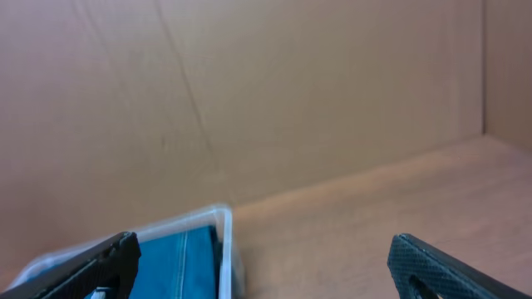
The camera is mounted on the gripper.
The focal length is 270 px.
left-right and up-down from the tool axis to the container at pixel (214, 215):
9 cm to the left, 24 cm down
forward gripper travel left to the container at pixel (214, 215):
32 cm
